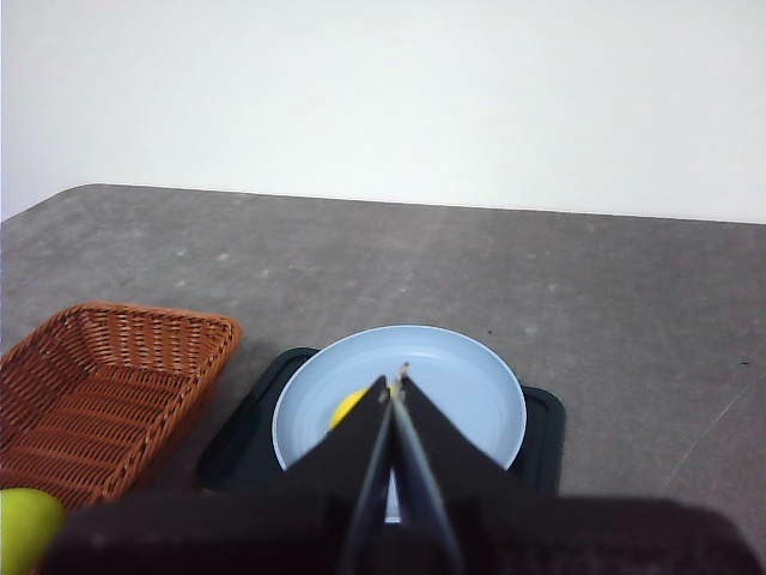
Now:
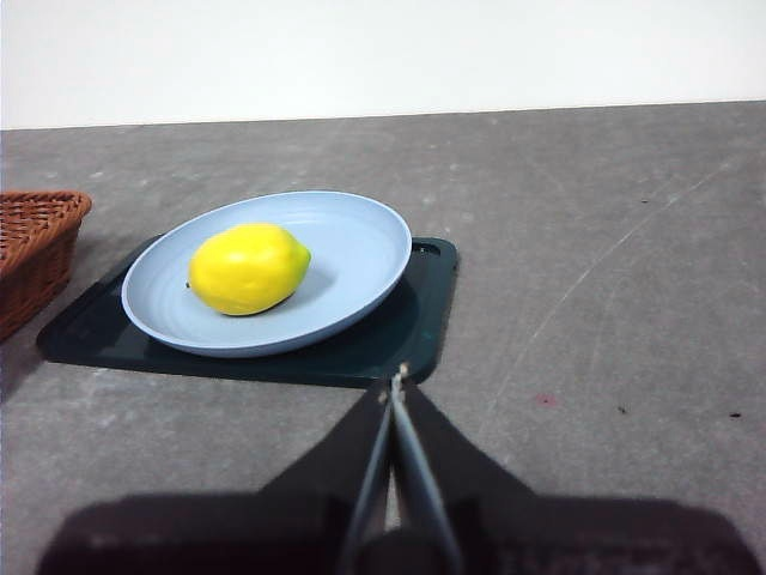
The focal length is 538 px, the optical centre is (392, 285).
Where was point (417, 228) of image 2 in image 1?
[522, 368]
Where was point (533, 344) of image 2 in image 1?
hidden
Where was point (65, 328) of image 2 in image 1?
[220, 455]
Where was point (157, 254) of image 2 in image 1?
[296, 387]
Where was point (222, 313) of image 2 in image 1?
hidden
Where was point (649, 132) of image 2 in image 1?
[750, 264]
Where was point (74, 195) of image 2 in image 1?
[227, 325]
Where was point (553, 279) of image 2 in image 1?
[657, 456]
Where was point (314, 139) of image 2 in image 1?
[416, 233]
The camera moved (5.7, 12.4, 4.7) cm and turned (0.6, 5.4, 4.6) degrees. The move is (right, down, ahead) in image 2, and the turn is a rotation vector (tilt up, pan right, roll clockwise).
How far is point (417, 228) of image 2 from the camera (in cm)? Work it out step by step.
Same point in image 1: (522, 368)
Lens distortion: small
With the camera's turn undone = (522, 368) rotated by (-0.6, -5.4, -4.6) degrees = (476, 364)
Parallax in y = 364 - 228 = 136 px
Pixels from centre = 364 - 285 = 79 px
Depth = (focal length * move down - pixels from centre * move ahead) / parallax = (538 * 12.4 - 79 * 4.7) / 136 = (6671.2 - 371.3) / 136 = 6299.9 / 136 = 46.3 cm
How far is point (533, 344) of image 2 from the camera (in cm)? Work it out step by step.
Same point in image 1: hidden, so can't triangulate
Estimated depth ≈ 32.7 cm
